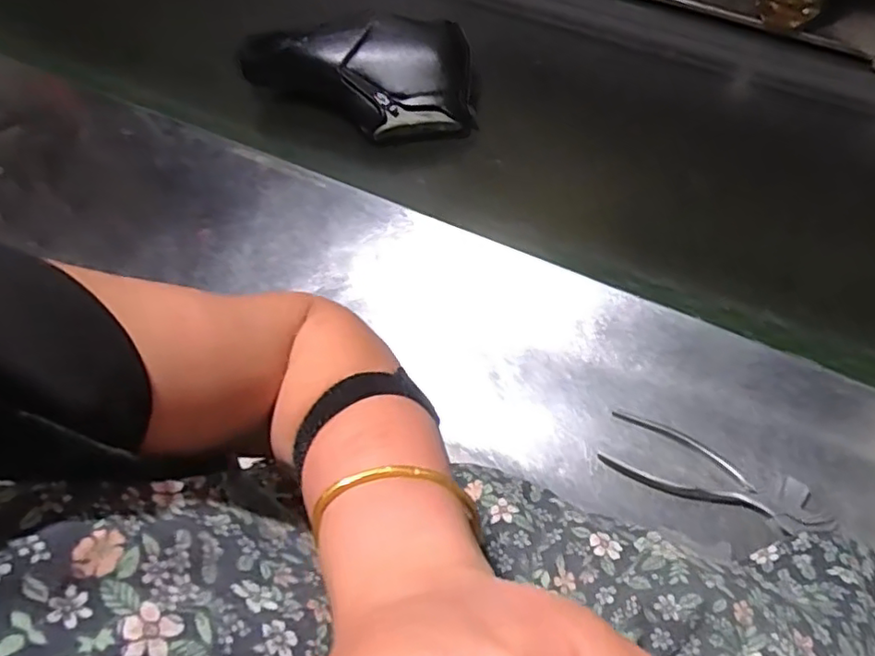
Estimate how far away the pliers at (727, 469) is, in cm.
52.5
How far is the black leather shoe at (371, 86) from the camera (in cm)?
74.3
